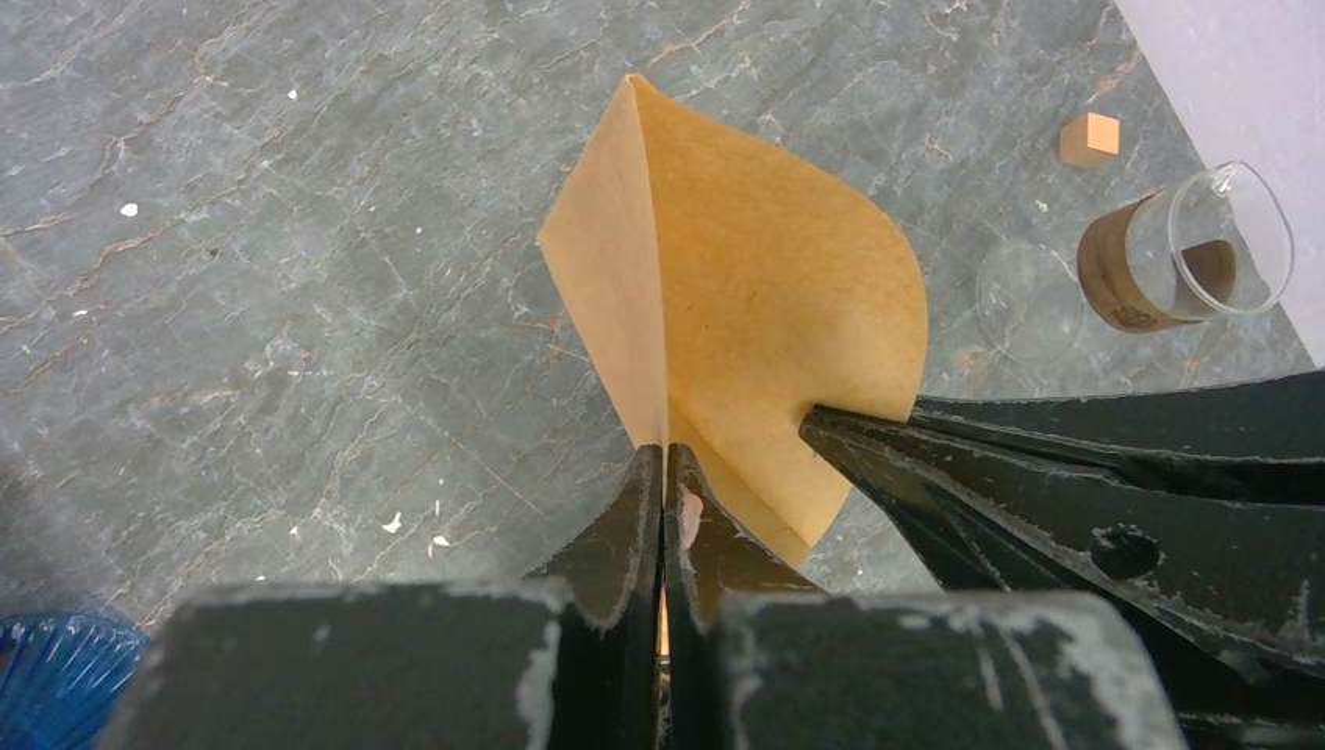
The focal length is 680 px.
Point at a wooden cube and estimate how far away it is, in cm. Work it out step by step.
Location: (1088, 139)
Edge pixels: (1089, 113), (1089, 167)
Apparent size = 167 - 113 = 54 px
Physical size ≈ 3.5 cm
Depth = focal length · physical size / apparent size = 680 · 3.5 / 54 = 44.1 cm
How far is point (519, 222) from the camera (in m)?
0.374
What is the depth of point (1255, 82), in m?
0.476
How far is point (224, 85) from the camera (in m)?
0.348
